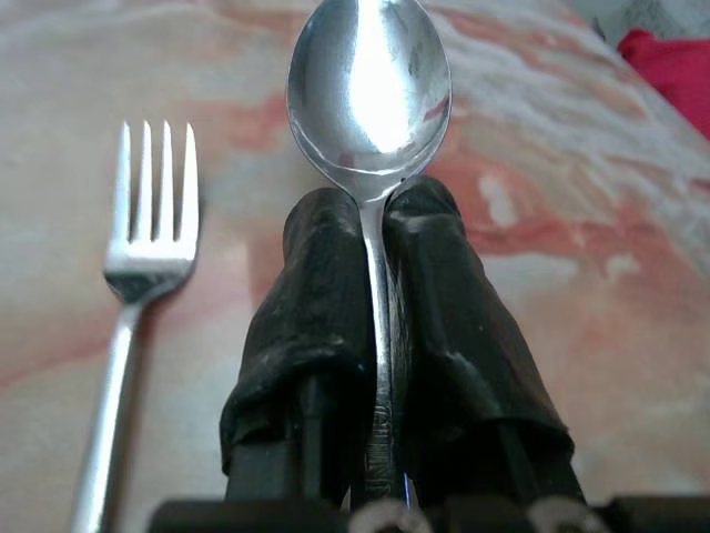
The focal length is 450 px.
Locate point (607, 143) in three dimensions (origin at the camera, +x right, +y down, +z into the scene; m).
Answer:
(0.114, -0.055, 0.200)

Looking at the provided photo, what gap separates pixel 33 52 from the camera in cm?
18.6

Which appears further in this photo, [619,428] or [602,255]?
[602,255]

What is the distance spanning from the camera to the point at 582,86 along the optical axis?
0.758ft

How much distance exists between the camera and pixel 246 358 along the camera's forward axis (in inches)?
2.73

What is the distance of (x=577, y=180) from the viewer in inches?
7.12

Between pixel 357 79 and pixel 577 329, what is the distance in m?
0.098

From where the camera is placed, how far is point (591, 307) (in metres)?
0.142

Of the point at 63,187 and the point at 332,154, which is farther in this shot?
the point at 63,187

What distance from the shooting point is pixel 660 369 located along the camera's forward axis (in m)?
0.130

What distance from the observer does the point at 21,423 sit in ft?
0.323

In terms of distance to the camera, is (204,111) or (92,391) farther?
(204,111)

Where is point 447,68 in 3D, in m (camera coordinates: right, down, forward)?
(0.024, -0.052, 0.117)

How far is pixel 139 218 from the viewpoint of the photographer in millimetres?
129

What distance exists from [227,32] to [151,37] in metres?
0.034

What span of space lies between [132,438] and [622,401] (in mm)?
125

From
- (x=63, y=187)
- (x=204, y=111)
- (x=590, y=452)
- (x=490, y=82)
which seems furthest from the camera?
(x=490, y=82)

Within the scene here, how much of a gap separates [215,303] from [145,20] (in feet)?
0.550

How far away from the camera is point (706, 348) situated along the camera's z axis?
136 mm

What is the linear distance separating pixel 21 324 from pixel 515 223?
153 mm

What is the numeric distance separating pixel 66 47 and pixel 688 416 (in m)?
0.264

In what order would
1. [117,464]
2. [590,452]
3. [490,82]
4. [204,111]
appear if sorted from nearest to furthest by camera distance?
[117,464] → [590,452] → [204,111] → [490,82]

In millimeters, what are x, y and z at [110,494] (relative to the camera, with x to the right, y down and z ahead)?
(-50, 46, 90)
